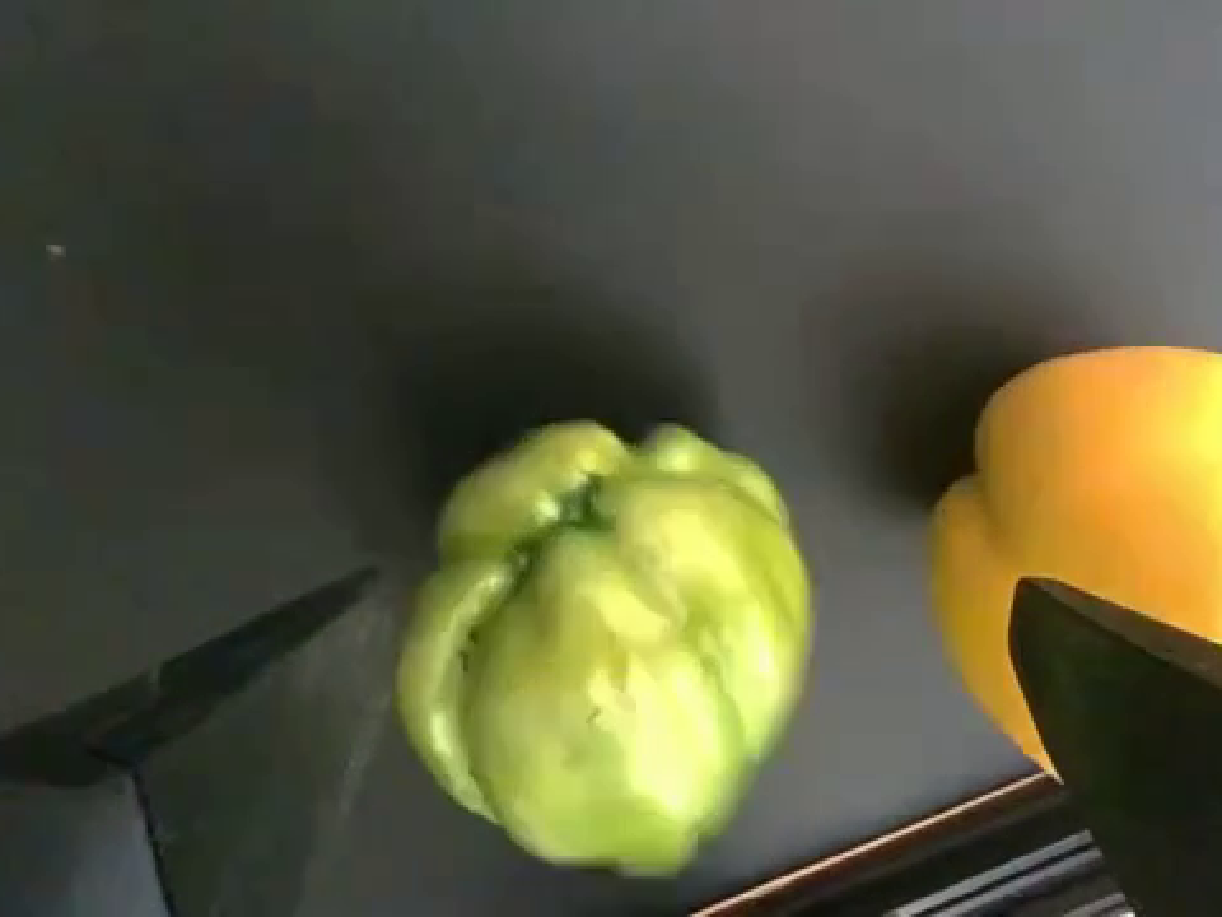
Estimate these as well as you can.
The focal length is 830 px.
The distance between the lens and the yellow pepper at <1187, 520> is 12.0 cm.
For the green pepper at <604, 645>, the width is 5.9 cm.
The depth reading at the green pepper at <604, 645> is 10.7 cm.
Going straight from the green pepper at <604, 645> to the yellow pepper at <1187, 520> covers 8.7 cm.
